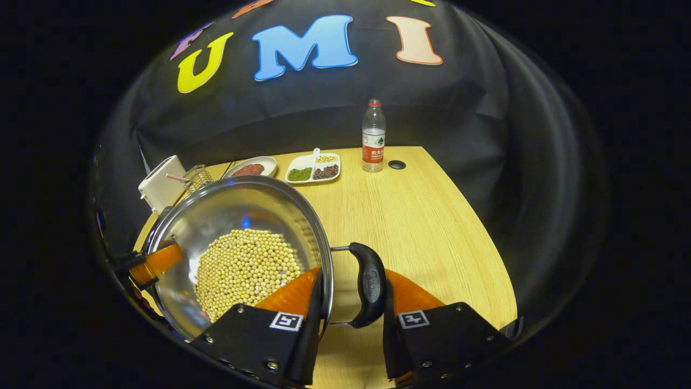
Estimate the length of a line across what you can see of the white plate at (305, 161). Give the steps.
True size ~ 16.7 cm
Edges: (287, 168), (340, 162)
Size in pixels = sqrt((340 - 287)**2 + (168 - 162)**2) = 53 px
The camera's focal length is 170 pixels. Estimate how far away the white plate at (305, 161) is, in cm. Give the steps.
Depth = focal length * true size / size in pixels = 170 * 16.7 / 53 = 53.6 cm
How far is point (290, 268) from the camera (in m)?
0.18
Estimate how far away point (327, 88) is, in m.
0.46
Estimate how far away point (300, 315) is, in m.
0.06
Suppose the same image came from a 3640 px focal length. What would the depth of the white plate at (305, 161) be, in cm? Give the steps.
Depth = focal length * true size / size in pixels = 3640 * 16.7 / 53 = 1146.9 cm
